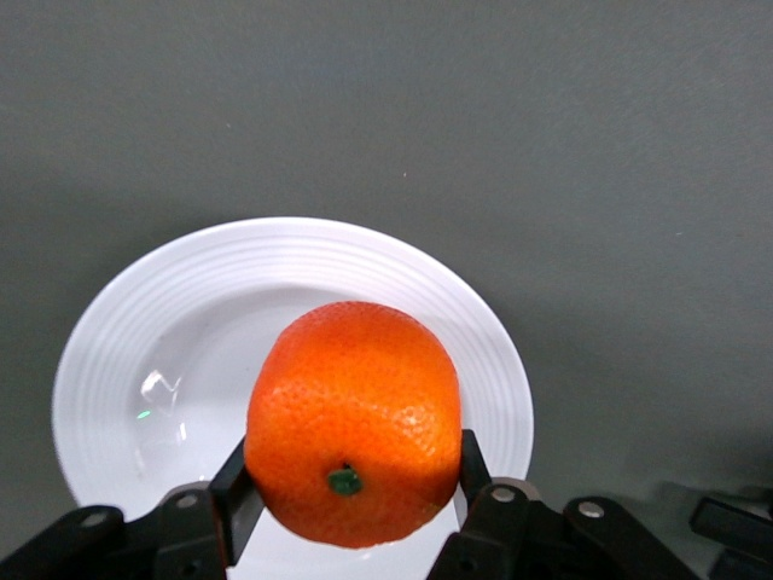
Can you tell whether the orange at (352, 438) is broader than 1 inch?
Yes

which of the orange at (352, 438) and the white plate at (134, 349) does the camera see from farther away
The white plate

